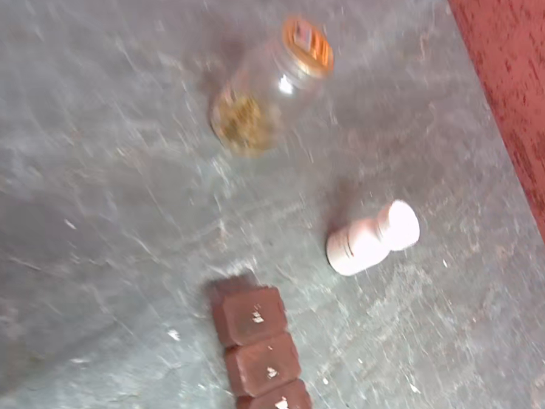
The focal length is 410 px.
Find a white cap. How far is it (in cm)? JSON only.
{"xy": [399, 231], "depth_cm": 29.0}
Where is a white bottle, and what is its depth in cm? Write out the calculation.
Position in the image: (363, 244)
Edge pixels: (329, 261), (415, 217)
Size in the image = sqrt((415 - 329)**2 + (261 - 217)**2) = 97 px
True size ~ 7.6 cm
Depth = focal length * true size / size in the image = 410 * 7.6 / 97 = 32.1 cm
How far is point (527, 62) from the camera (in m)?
0.671
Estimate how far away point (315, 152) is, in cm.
36.9
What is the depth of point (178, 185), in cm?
27.5
